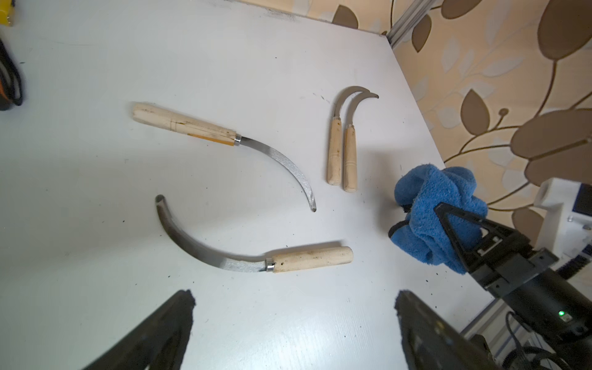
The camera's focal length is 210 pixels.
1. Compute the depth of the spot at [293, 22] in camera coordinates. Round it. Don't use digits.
Forty-eight centimetres.
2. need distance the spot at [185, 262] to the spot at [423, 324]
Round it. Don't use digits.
Twenty-five centimetres.
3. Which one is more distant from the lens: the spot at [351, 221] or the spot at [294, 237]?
The spot at [351, 221].
